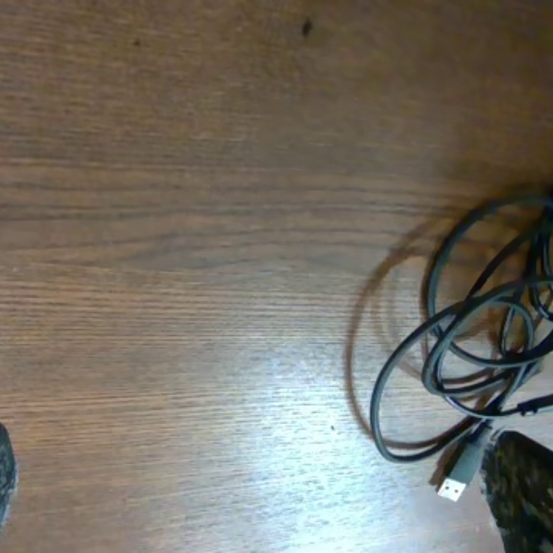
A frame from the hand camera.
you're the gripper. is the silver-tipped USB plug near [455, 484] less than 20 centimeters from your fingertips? No
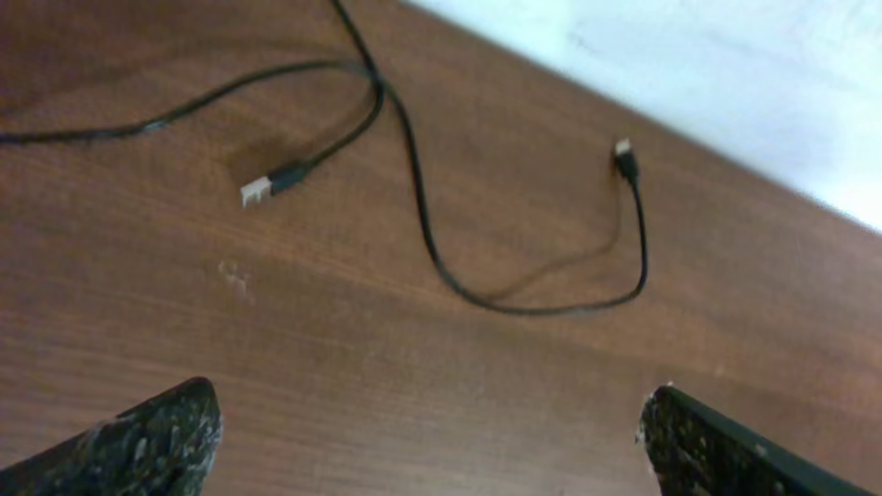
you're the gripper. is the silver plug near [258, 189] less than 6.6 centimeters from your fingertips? No
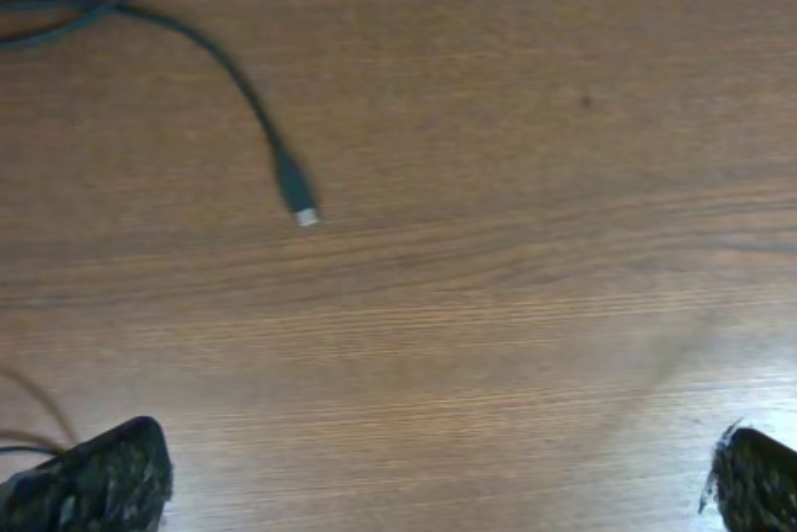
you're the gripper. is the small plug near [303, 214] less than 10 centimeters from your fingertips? No
